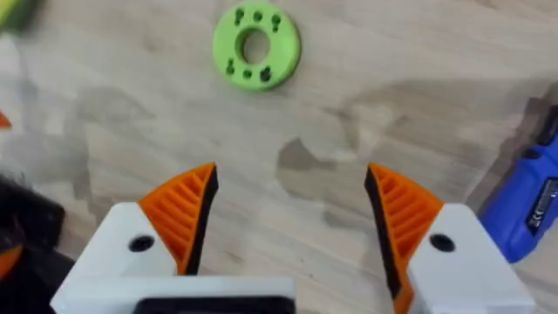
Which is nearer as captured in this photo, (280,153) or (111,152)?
(280,153)

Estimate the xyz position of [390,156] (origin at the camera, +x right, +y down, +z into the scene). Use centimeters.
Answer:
(11.2, 0.4, 33.4)

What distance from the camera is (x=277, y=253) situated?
0.380m

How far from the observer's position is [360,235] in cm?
35.5

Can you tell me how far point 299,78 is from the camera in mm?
341

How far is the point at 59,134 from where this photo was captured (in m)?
0.418

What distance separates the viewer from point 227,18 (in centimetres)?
33.1

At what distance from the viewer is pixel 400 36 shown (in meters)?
0.313

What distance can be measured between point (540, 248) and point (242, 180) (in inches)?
12.50

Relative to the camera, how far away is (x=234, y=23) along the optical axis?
1.087 ft

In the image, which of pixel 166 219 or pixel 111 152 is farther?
pixel 111 152

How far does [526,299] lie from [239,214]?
0.312 metres

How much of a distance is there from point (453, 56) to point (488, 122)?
73 millimetres

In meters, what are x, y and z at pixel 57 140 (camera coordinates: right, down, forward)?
(-0.298, -0.015, 0.420)

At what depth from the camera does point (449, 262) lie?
0.112m

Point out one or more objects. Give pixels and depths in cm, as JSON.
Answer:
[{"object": "green screw disc", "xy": [255, 45], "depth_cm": 34.5}, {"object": "blue screwdriver", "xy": [527, 201], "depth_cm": 28.8}]

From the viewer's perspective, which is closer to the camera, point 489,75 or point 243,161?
point 489,75

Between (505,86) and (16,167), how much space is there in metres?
0.606
